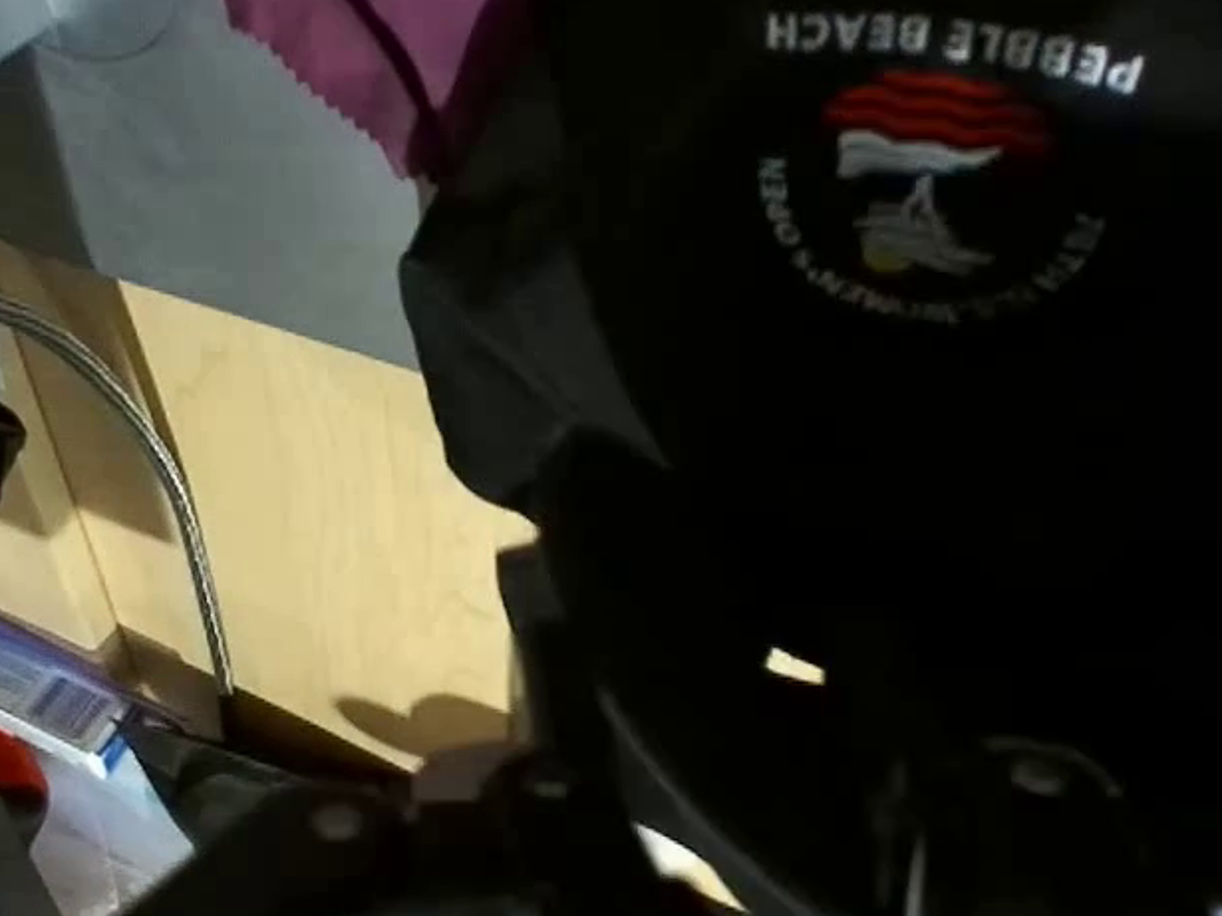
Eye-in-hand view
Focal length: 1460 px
Do you know how wide the round logo seen at (928, 223) is?
A. 1.7 in B. 1.1 in C. 2.6 in
A
What depth does the camera see the round logo seen at (928, 223) at?
A. 4.3 in B. 2.1 in C. 1.0 in D. 8.9 in
D
